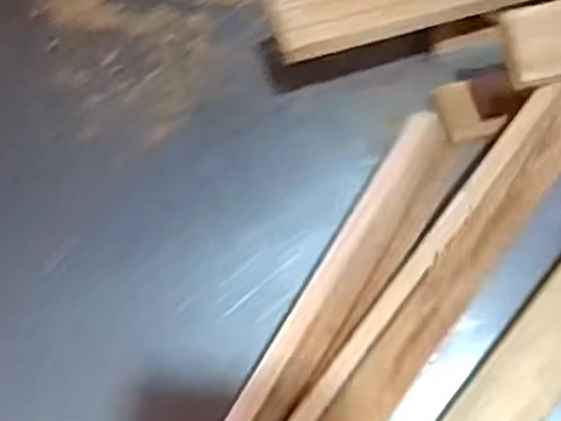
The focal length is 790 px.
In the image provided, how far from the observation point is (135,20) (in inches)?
26.11

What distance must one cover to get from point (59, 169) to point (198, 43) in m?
0.147

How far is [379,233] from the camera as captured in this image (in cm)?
50.1

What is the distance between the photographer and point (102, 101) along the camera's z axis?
2.088ft

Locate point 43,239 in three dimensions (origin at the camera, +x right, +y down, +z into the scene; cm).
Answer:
(-17.0, 2.0, 59.6)

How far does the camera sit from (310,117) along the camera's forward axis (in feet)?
2.057

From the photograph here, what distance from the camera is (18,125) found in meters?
0.634

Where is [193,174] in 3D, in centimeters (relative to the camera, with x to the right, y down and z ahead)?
(-6.6, -2.9, 61.8)

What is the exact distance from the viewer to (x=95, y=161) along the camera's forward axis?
2.034 feet

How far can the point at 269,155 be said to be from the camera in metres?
0.621

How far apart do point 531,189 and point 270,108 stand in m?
0.223

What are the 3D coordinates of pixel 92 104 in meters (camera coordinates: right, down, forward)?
(-0.146, -0.084, 0.636)

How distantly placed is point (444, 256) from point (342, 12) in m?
0.186

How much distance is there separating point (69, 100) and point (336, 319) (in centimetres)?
29.6

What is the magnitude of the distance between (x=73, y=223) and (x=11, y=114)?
108mm

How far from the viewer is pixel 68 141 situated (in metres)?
0.627

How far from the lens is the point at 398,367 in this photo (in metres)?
0.467

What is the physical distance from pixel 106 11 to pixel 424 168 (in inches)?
12.29
